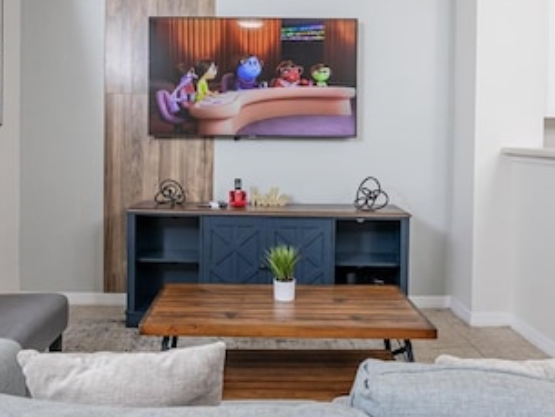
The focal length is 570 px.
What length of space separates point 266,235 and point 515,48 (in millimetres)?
1968

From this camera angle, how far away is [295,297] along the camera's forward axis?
8.60 feet

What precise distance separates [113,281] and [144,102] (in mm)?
1266

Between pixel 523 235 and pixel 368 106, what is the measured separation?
128 cm

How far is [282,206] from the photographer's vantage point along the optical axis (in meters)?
3.77

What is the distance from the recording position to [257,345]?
320 cm

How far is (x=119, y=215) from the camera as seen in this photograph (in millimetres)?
3949

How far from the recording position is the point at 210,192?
396cm

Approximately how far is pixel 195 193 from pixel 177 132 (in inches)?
17.8

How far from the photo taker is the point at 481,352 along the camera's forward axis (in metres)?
3.32

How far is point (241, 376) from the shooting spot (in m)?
2.10

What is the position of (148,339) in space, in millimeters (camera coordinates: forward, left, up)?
(3426, 768, -757)

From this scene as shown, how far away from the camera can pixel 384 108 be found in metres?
3.95

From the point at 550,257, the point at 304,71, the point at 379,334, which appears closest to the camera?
the point at 379,334

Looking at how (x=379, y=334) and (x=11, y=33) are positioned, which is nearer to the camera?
(x=379, y=334)

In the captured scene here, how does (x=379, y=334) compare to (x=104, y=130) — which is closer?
(x=379, y=334)

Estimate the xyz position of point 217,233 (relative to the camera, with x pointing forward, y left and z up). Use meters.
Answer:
(3.53, 0.38, -0.14)

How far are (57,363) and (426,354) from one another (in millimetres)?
2590

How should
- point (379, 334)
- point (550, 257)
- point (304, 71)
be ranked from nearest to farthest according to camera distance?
point (379, 334)
point (550, 257)
point (304, 71)

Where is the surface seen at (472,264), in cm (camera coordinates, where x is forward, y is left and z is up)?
(373, -123, -34)

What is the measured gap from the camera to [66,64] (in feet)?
12.5

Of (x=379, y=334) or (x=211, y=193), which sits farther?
(x=211, y=193)

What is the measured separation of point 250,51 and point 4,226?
1996 mm
